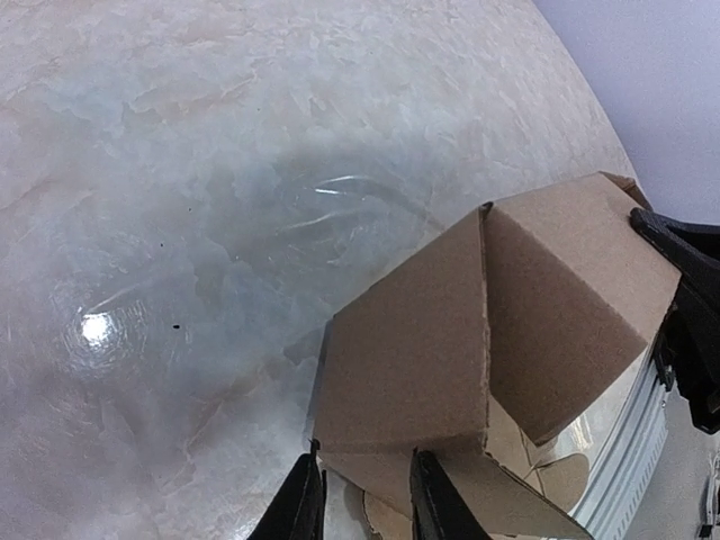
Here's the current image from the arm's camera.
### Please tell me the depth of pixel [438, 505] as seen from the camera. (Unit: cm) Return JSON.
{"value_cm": 6.7}

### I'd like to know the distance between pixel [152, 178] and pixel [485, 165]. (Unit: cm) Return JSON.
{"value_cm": 23.9}

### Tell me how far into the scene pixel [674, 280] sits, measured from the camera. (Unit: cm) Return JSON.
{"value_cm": 10.5}

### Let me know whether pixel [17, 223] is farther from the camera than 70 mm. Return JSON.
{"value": true}

